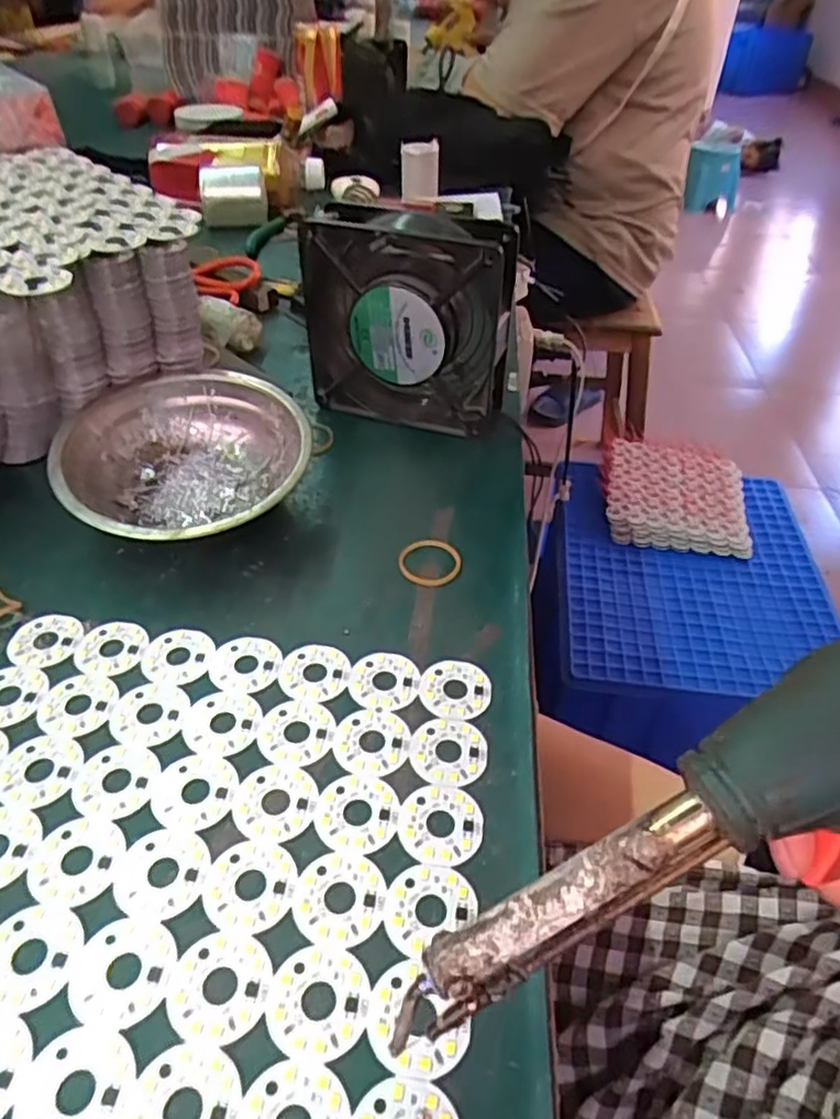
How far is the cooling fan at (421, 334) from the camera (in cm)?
42.9
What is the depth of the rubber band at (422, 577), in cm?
36.2
